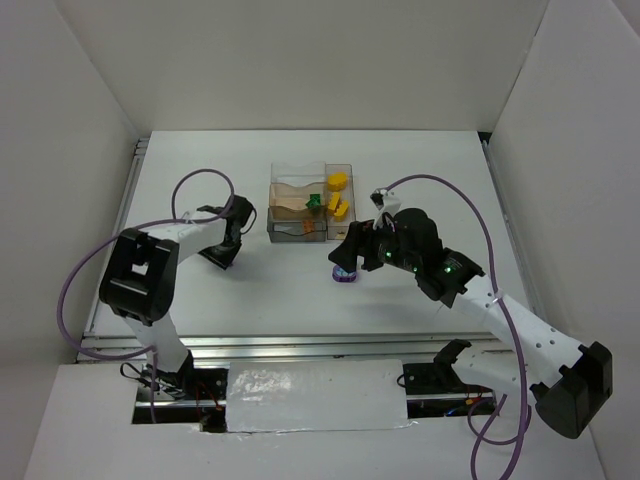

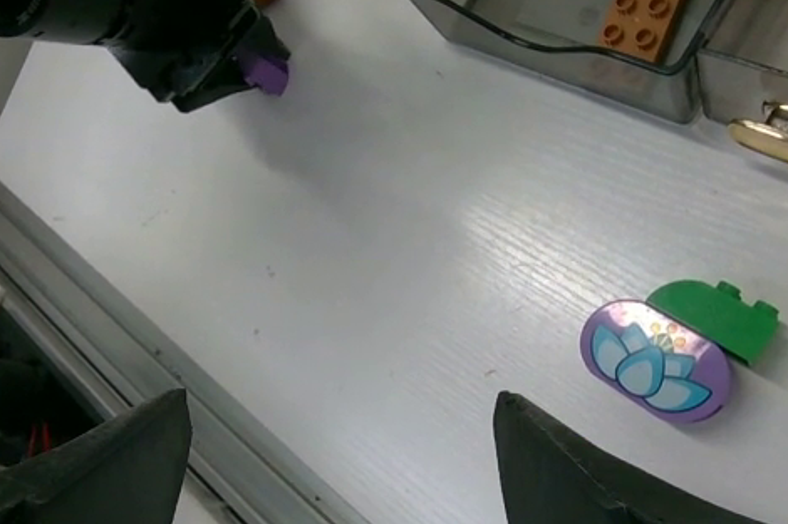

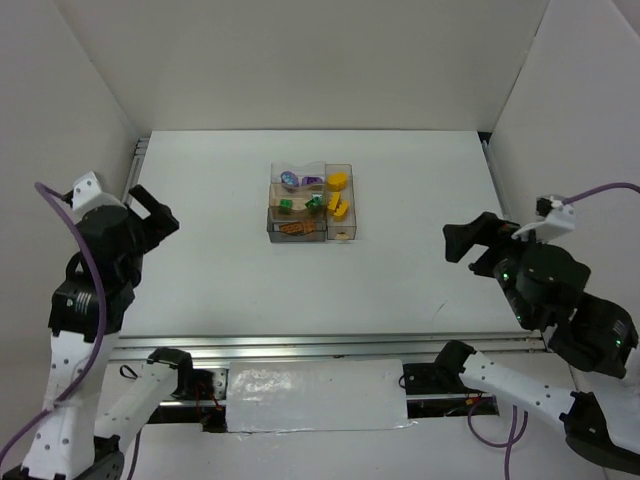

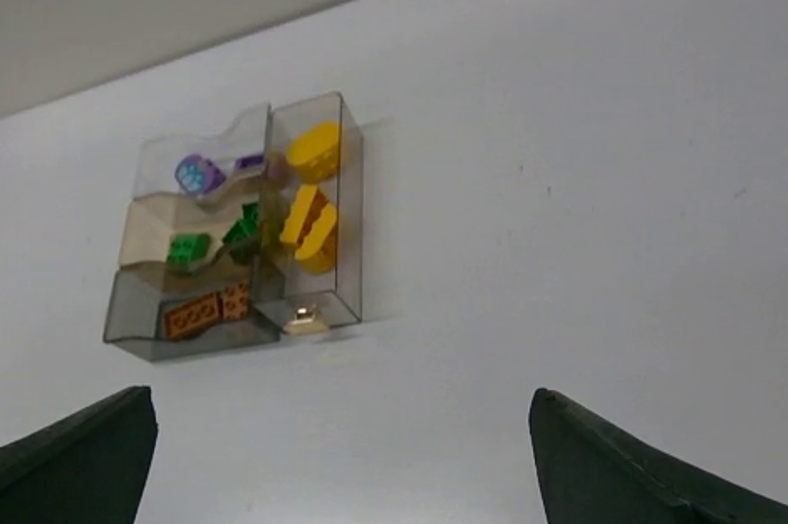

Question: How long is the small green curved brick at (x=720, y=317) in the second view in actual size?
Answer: 4.3 centimetres

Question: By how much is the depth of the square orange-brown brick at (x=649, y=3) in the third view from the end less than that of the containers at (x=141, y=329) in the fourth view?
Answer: 34.9 centimetres

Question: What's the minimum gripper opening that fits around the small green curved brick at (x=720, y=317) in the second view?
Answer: 2.5 centimetres

